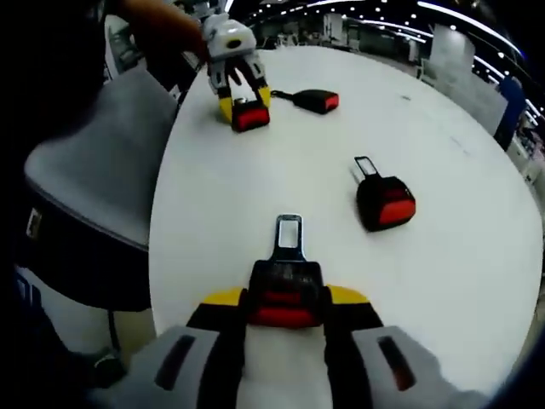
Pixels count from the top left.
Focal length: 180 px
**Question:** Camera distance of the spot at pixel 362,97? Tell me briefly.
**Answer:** The z-distance from the camera to the spot at pixel 362,97 is 325 mm.

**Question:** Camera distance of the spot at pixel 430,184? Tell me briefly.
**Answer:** The z-distance from the camera to the spot at pixel 430,184 is 175 mm.

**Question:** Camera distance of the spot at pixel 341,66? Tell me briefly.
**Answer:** The z-distance from the camera to the spot at pixel 341,66 is 552 mm.

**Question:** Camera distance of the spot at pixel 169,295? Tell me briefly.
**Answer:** The z-distance from the camera to the spot at pixel 169,295 is 126 mm.

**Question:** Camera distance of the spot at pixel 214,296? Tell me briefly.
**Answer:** The z-distance from the camera to the spot at pixel 214,296 is 89 mm.

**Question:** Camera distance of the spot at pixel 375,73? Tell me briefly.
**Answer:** The z-distance from the camera to the spot at pixel 375,73 is 515 mm.

